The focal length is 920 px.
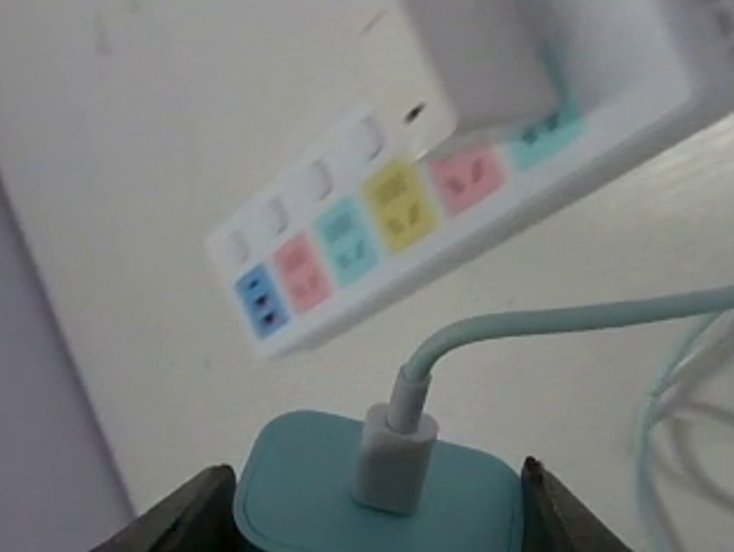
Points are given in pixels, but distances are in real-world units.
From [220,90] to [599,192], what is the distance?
25.2 cm

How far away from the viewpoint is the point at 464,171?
1.182ft

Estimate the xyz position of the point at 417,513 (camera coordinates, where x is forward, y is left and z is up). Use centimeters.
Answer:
(13.3, -0.7, -3.5)

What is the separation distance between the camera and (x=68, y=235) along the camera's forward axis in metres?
0.736

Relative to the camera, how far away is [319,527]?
0.428 feet

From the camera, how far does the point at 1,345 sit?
781 millimetres

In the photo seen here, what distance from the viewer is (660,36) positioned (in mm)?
286

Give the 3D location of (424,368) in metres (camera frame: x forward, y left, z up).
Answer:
(0.129, -0.008, -0.013)

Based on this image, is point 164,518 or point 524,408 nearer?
point 164,518

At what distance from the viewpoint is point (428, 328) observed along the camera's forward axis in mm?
443

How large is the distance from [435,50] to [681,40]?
75 millimetres

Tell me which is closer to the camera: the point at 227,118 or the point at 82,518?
the point at 227,118

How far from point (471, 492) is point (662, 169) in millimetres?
223

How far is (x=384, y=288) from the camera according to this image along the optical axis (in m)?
0.415

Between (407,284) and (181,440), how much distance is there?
0.338 m

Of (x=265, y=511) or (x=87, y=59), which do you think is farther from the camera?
(x=87, y=59)

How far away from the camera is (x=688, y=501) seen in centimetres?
35.2

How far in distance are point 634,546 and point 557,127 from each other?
182mm

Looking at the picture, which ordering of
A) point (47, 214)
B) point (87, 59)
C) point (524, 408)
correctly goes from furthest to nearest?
point (47, 214)
point (87, 59)
point (524, 408)

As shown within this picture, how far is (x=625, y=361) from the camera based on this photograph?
1.180ft

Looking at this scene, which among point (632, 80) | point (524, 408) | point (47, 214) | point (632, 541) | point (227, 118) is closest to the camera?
point (632, 80)

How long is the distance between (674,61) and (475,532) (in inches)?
7.87

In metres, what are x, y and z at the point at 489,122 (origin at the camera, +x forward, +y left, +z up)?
(0.298, -0.039, 0.048)
